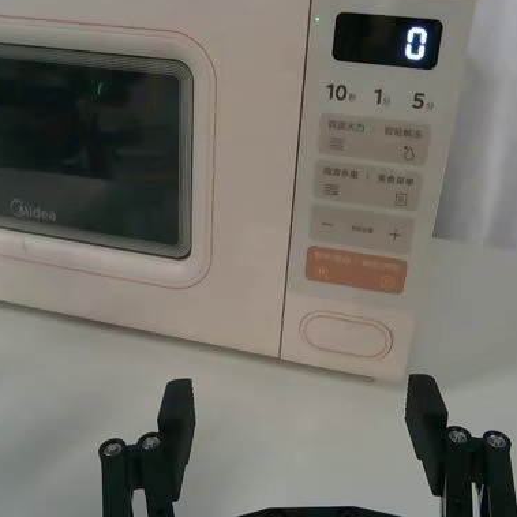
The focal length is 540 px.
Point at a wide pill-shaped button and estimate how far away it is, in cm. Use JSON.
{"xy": [347, 334], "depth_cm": 33.7}
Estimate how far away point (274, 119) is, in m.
0.299
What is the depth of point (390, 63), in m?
0.273
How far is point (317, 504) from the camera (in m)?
0.273
